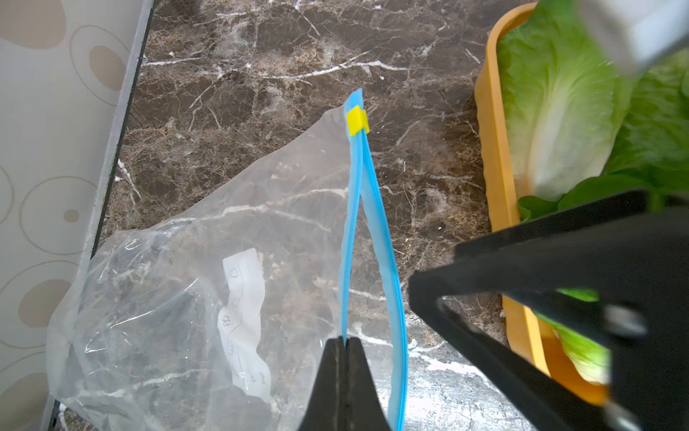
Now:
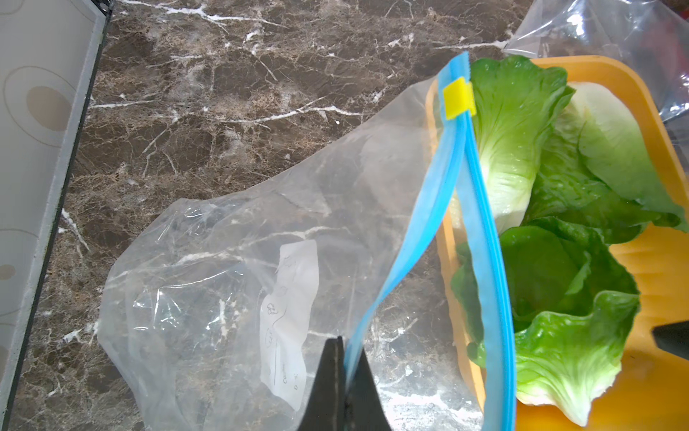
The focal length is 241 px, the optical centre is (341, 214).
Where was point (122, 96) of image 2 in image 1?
[171, 54]
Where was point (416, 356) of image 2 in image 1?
hidden
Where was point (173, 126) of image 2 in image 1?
[217, 83]
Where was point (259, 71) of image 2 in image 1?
[303, 26]
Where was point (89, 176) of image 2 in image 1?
[142, 130]
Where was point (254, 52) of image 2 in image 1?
[298, 7]
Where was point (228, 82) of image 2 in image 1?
[271, 38]
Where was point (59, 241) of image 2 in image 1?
[115, 189]
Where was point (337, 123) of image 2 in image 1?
[381, 78]
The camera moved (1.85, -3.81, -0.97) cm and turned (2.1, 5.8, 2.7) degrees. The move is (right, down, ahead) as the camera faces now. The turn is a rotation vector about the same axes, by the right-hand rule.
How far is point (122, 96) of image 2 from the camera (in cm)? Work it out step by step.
In image 1: (171, 54)
Lens distortion: small, but non-square pixels can throw off triangulation
Depth by eye ≈ 34.9 cm
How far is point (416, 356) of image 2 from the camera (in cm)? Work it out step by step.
In image 1: hidden, so can't triangulate
Depth by eye ≈ 27.4 cm
